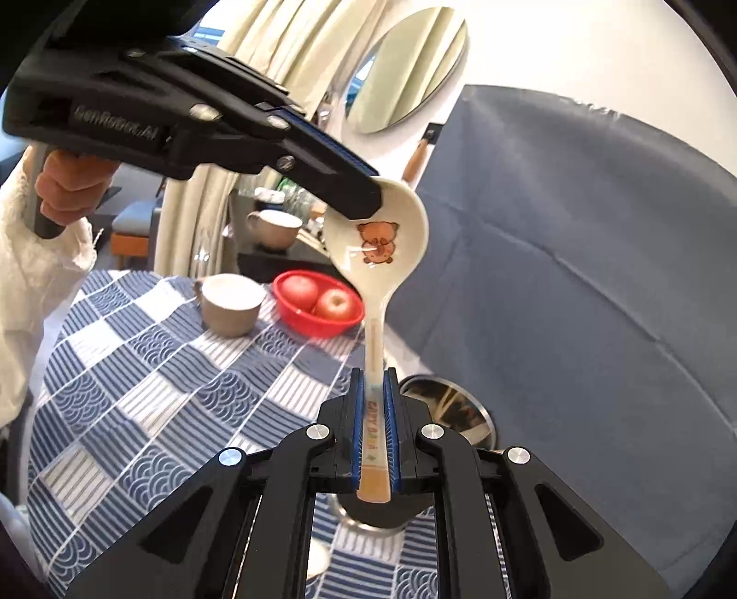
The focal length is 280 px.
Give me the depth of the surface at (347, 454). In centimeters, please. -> 7.3 centimeters
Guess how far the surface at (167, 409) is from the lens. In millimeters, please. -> 257 millimeters
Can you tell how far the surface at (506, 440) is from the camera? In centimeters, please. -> 39.7 centimeters
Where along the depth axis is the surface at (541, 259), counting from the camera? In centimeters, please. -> 37.9 centimeters
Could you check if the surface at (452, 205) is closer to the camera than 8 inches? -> No
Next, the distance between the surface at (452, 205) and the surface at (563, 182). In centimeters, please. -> 23.8 centimeters
